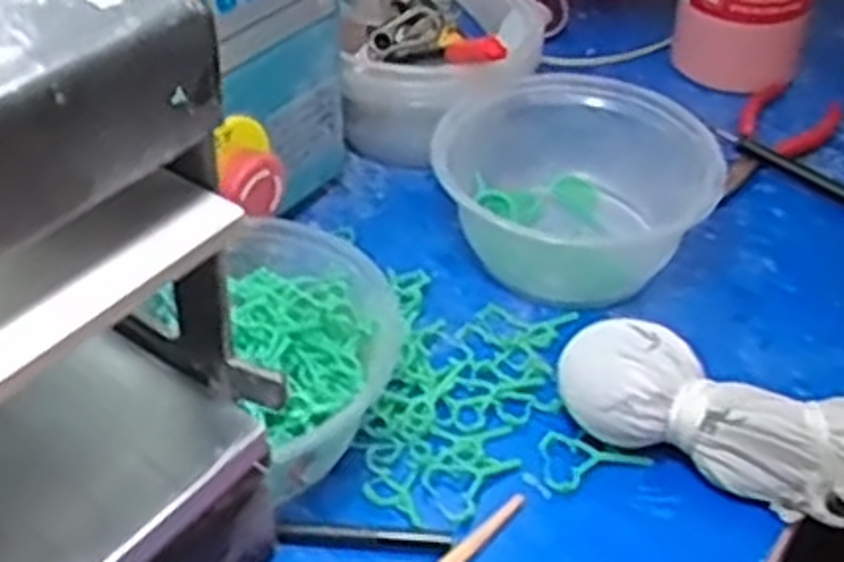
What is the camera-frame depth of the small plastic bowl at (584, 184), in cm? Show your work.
Edge pixels: (431, 169), (727, 169)
Real span parallel to the image plane ≈ 14.5 cm
Span in the image = 727 - 431 = 296 px
Focal length ≈ 1140 px
Distance from the camera = focal length × real span / span in the image = 1140 × 14.5 / 296 = 55.8 cm
